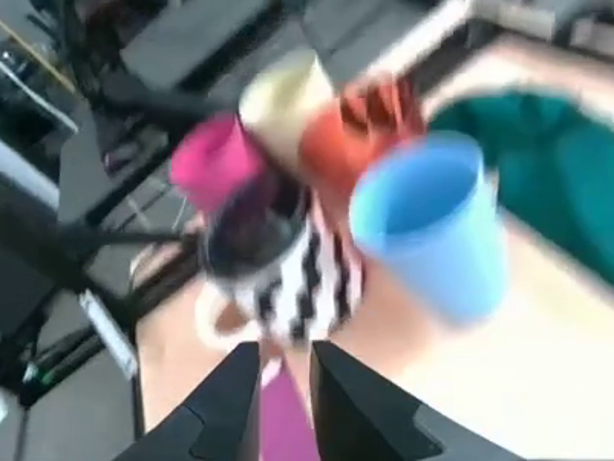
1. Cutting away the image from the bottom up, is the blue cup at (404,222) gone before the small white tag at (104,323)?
no
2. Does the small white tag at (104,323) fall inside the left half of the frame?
yes
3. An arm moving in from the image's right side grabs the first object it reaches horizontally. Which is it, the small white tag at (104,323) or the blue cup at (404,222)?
the blue cup
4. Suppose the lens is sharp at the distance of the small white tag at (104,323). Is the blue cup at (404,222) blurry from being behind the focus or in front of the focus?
in front of the focus
